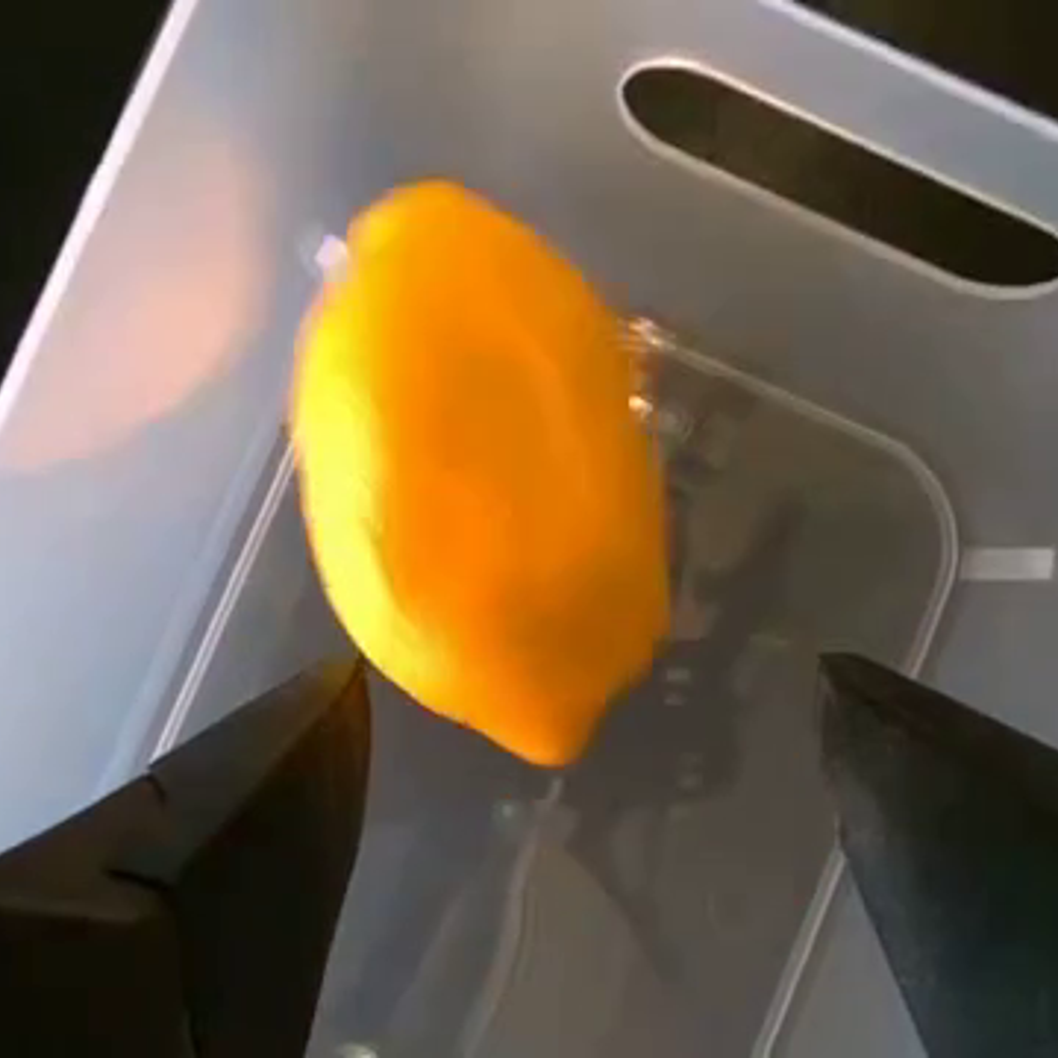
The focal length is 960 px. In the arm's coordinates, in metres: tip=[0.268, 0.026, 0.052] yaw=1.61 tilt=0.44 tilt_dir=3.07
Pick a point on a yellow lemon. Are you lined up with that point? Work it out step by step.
Yellow lemon: at (468, 501)
Going straight down, the gripper lands at: (590, 692)
Error right in the picture ≈ -0.016 m
Error up in the picture ≈ 0.024 m
Picture right, in the arm's axes = (cos(yaw), sin(yaw)) = (cos(1.61), sin(1.61)) = (-0.039, 0.999)
Picture up, in the arm's axes = (-sin(yaw), cos(yaw)) = (-0.999, -0.039)
Move = error right * picture right + error up * picture up = -0.016 * (-0.039, 0.999) + 0.024 * (-0.999, -0.039) = (-0.023, -0.017) m
Target = tip + move = (0.268, 0.026) + (-0.023, -0.017) = (0.245, 0.009) m
Length of the move = sqrt((-0.023)^2 + (-0.017)^2) = 0.029 m
Lined up (within 0.02 m)? 0.029 >= 0.02, so no
